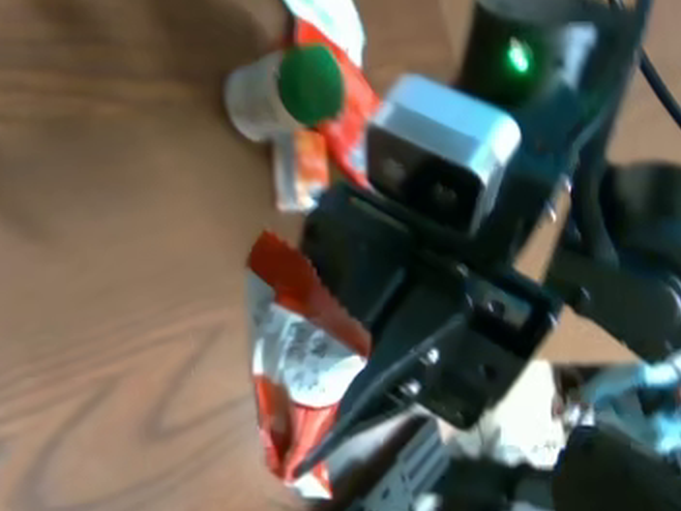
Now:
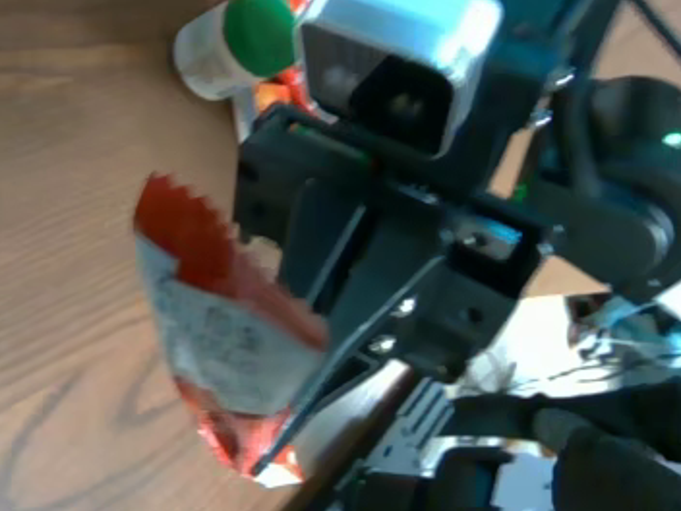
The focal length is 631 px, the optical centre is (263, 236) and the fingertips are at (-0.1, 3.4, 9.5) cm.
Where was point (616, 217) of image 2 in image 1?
[637, 282]
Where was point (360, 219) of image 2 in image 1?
[402, 279]
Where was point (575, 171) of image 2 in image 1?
[595, 243]
